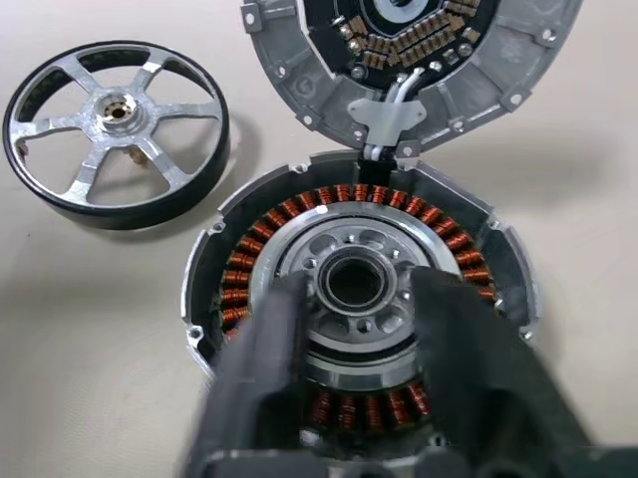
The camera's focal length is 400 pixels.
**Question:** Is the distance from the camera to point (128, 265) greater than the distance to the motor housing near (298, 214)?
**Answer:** yes

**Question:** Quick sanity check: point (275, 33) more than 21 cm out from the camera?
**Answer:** no

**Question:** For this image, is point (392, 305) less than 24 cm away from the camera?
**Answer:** yes

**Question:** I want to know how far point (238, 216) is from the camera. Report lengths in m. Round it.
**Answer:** 0.12 m

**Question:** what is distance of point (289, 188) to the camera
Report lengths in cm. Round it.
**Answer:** 12 cm

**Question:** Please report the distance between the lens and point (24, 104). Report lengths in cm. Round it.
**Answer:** 15 cm

